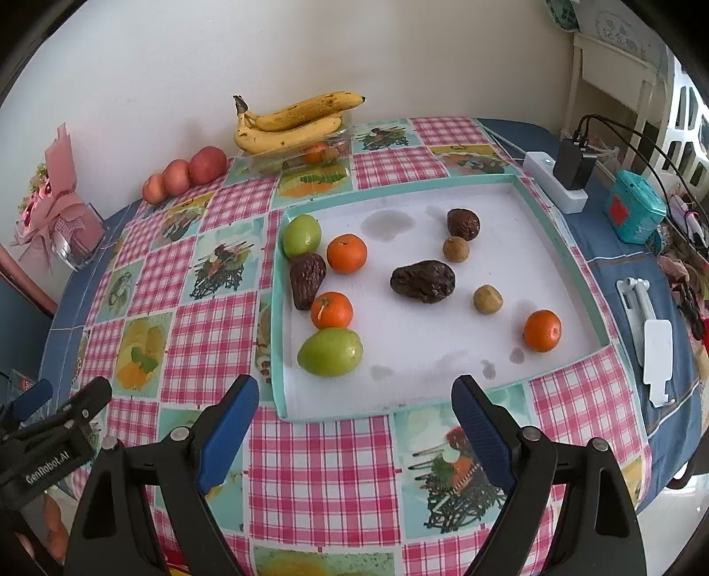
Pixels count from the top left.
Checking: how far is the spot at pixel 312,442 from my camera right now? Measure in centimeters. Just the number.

19.7

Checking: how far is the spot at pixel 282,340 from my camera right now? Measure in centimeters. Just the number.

23.2

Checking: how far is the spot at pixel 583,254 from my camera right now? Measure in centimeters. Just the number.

23.6

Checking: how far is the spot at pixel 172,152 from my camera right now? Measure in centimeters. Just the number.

44.7

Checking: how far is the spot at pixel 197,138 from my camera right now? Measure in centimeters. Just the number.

43.7

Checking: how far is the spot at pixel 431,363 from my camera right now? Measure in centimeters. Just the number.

21.2

